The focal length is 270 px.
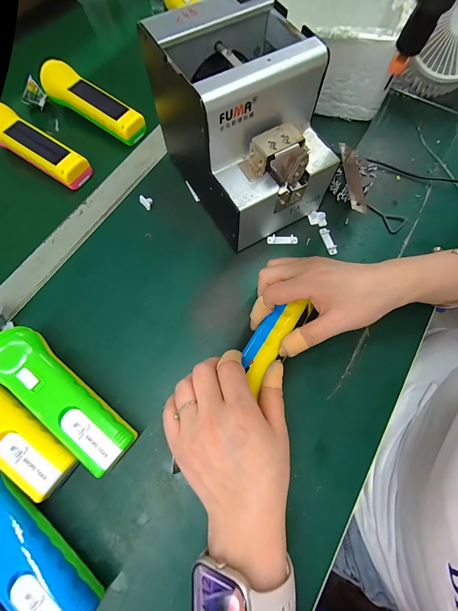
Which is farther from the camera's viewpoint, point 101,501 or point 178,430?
point 101,501

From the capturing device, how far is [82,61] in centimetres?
53.1

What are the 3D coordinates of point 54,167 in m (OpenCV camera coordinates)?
(-0.220, -0.174, 0.337)

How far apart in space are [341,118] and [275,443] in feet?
1.471

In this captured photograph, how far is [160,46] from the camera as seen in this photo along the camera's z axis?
223mm

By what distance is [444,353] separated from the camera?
30.5 centimetres

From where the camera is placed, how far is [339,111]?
387 millimetres

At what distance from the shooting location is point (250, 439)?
0.187m

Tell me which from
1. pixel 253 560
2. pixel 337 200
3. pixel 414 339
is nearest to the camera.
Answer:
pixel 253 560

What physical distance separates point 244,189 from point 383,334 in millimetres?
214

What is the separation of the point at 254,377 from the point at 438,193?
1.150 feet

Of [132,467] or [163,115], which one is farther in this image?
[163,115]

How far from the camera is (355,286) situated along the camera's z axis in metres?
0.229

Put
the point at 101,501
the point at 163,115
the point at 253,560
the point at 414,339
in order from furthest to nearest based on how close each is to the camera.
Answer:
the point at 163,115
the point at 414,339
the point at 101,501
the point at 253,560

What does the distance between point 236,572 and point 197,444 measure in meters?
0.075

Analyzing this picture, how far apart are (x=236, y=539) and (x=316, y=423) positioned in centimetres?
13.1

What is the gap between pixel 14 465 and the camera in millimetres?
220

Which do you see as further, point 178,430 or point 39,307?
point 39,307

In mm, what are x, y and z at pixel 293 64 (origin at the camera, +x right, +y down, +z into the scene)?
(53, -197, 218)

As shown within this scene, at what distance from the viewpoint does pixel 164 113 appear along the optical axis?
1.032ft

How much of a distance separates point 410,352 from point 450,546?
17.6 centimetres

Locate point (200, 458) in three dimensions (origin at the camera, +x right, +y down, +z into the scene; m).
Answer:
(-0.020, 0.109, 0.191)

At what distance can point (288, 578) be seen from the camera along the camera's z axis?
0.570ft
